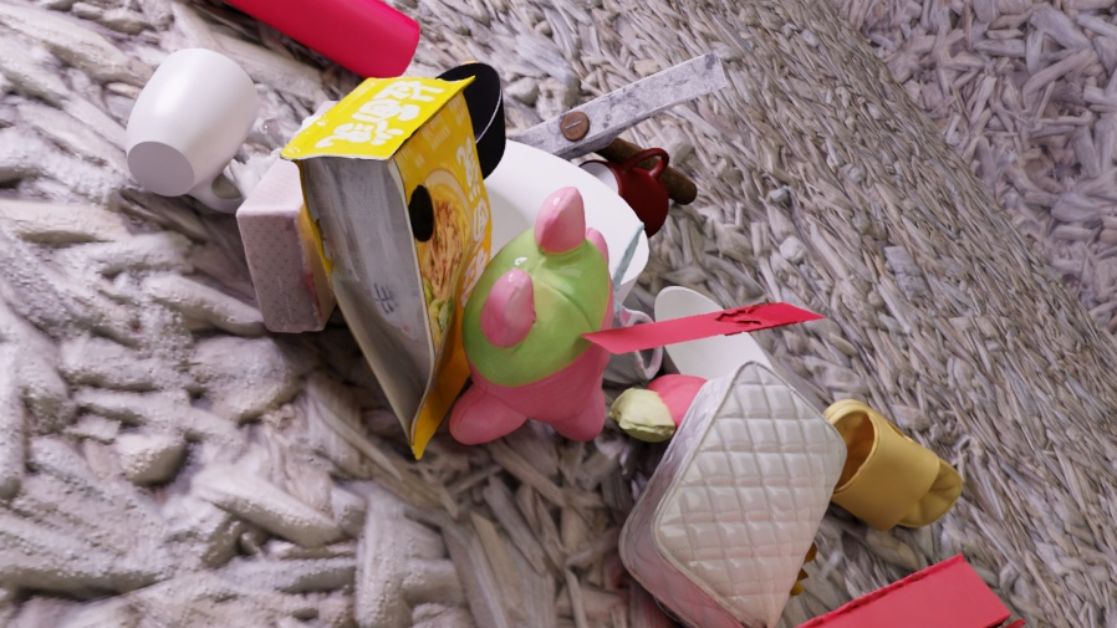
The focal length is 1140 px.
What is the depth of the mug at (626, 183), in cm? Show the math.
Opposite edges: (580, 167), (668, 167)
True span: about 8.7 cm
Span in pixels = 668 - 580 = 88 px
Depth = focal length * true span / span in pixels = 1140 * 8.7 / 88 = 112.7 cm
